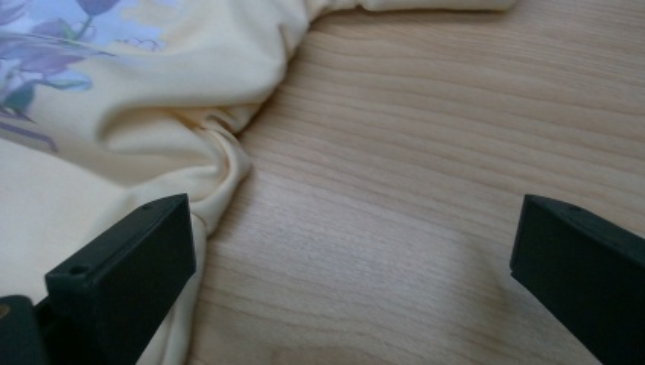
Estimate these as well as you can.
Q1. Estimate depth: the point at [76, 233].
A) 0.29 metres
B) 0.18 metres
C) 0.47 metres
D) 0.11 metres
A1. D)

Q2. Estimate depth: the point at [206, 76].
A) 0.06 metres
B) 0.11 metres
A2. B)

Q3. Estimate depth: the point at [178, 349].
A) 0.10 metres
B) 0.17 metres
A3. A)

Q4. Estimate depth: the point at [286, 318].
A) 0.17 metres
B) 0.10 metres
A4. B)

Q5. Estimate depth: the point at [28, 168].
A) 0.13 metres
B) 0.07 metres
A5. A)

